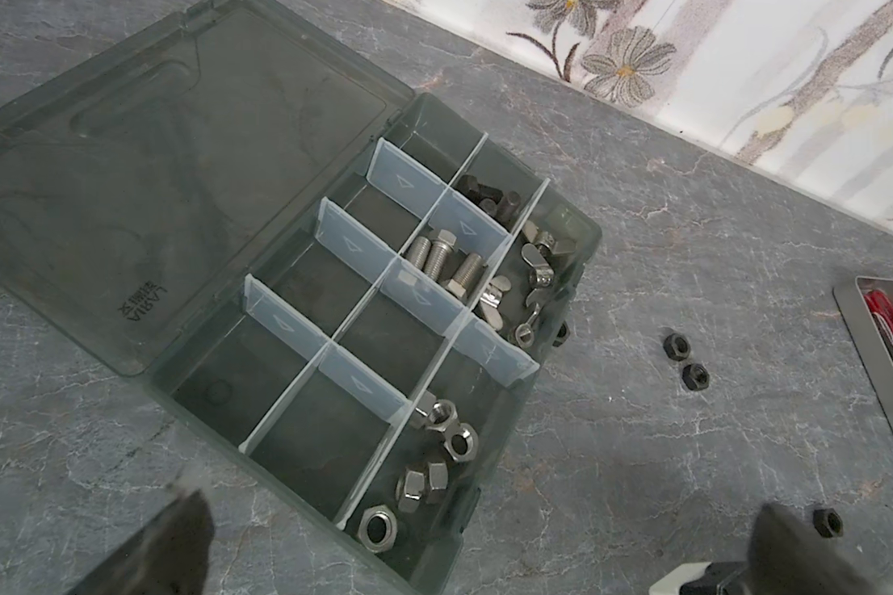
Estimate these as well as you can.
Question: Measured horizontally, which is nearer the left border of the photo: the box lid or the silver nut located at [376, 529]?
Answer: the box lid

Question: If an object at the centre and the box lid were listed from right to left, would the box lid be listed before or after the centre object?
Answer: after

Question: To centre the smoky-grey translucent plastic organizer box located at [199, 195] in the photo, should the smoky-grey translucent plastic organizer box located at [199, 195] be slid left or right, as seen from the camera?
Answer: right

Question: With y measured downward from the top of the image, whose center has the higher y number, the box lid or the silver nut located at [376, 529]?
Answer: the silver nut

